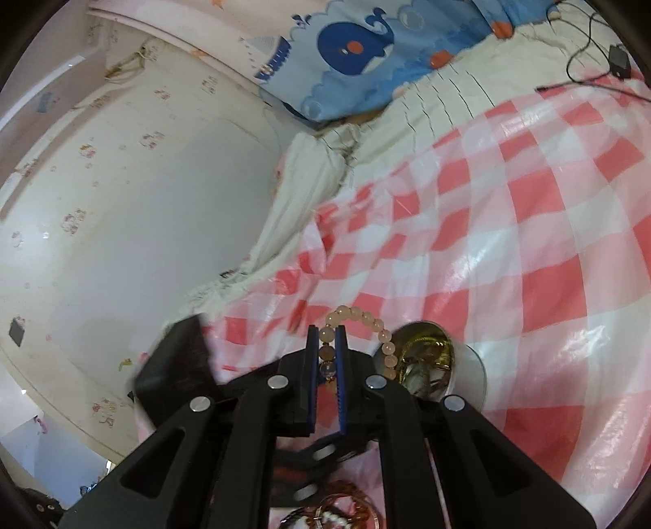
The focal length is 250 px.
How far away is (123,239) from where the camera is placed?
28.91 inches

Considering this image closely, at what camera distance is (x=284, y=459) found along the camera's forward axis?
0.114 metres

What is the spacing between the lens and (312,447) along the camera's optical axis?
0.119 m

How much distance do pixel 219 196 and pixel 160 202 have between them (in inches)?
10.57

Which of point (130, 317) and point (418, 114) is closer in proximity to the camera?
point (418, 114)

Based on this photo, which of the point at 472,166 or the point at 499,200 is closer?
the point at 499,200

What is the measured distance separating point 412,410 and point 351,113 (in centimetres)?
92.9

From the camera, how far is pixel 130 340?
2.253 feet

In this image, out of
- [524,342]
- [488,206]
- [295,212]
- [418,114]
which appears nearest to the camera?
[524,342]

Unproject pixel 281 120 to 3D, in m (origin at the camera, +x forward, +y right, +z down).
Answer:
(0.970, -0.208, -0.692)

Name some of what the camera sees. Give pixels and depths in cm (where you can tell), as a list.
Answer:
- tin [468,366]: 14.0 cm
- pink bead bracelet [360,314]

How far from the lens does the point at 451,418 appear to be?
5.9 cm

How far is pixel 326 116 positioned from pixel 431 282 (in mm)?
832

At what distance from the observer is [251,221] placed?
1050 millimetres

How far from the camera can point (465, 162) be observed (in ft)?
0.971

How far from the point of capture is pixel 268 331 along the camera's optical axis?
17.74 inches

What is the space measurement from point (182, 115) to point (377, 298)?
1.310 meters

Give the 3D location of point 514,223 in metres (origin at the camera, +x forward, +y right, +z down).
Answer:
(0.186, 0.177, -0.047)
